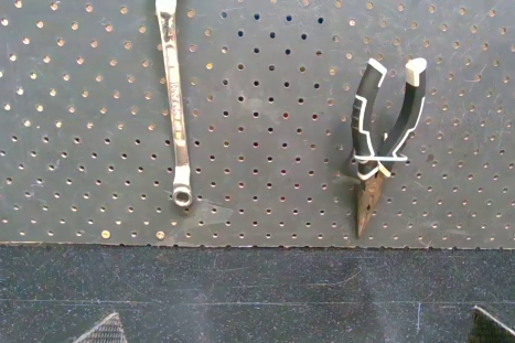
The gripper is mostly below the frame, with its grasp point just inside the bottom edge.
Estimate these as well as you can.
Prompt: What's the along-axis gap between the gripper tips and the pliers?
Response: Roughly 21 centimetres ahead of the tips.

Prompt: Is the pliers leftward or rightward of the gripper?
Response: Right, as far as I can tell.

Prompt: How far are the tips of the gripper jaws from the wrench?
Response: 26 centimetres from the fingertips.

